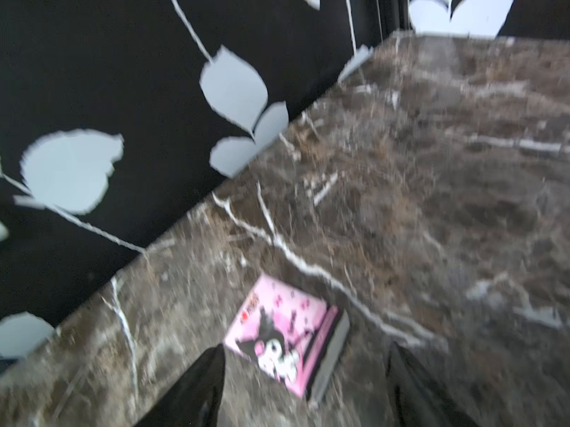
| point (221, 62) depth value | 11.9in |
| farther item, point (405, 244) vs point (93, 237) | point (93, 237) |
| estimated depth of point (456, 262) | 6.1in |
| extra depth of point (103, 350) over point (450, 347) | 5.1in |
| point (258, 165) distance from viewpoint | 12.6in |
